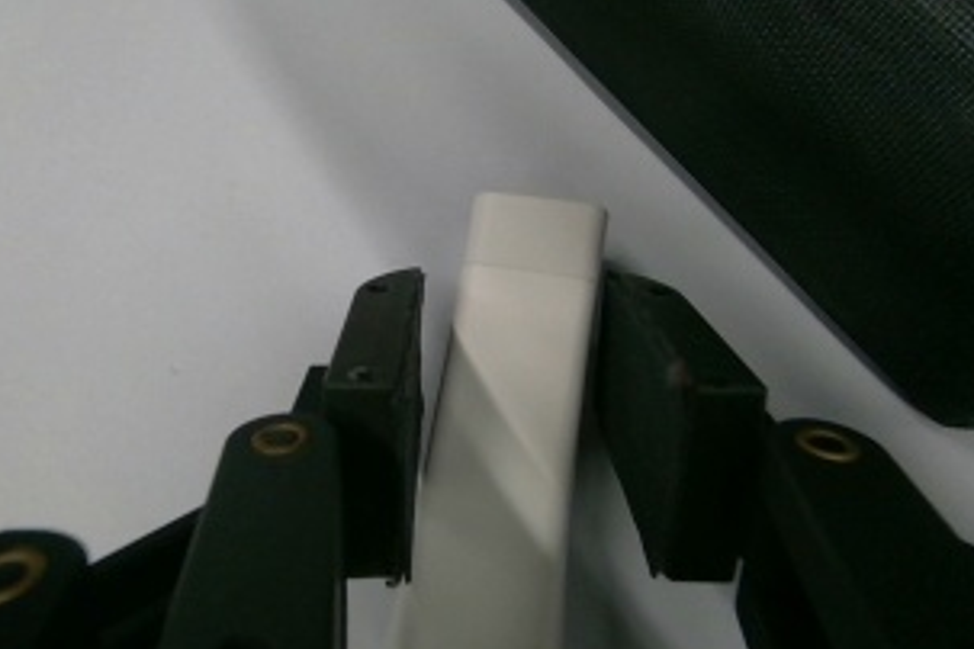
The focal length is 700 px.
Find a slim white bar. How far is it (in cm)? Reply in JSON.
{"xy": [519, 371], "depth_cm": 8.0}
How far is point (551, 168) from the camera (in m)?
0.125
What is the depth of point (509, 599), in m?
0.072
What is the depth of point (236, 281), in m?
0.124
